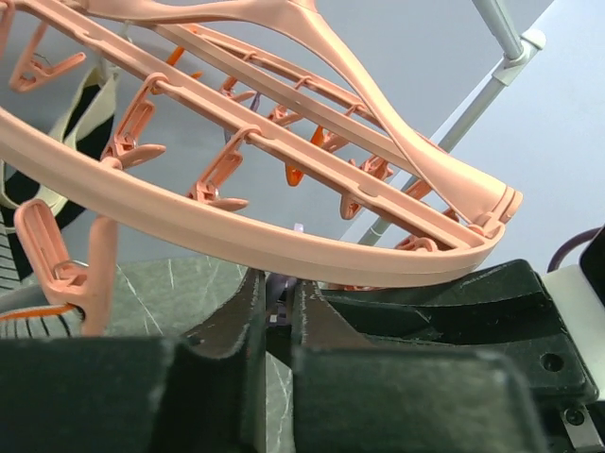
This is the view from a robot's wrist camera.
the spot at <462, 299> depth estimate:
16.3 centimeters.
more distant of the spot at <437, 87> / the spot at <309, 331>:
The spot at <437, 87>.
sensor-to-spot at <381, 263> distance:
12.8 centimeters.
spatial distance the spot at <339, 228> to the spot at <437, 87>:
43.6 centimeters.
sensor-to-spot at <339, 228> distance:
102.5 centimeters.
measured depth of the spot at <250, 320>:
9.0 centimeters.
